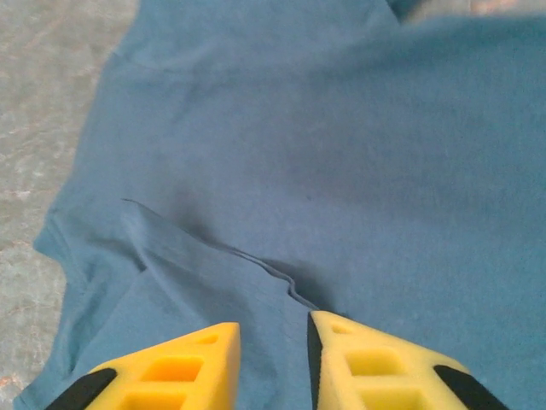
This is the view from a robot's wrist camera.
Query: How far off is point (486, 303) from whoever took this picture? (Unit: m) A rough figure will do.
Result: 0.16 m.
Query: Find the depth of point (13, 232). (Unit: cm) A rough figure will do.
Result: 31 cm.
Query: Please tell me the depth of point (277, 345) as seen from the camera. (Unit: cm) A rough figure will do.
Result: 20 cm.
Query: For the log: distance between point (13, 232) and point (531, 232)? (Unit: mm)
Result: 388 mm.
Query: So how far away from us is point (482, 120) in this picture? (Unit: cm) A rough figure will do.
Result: 16 cm.
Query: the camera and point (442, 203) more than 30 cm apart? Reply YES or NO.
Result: NO.
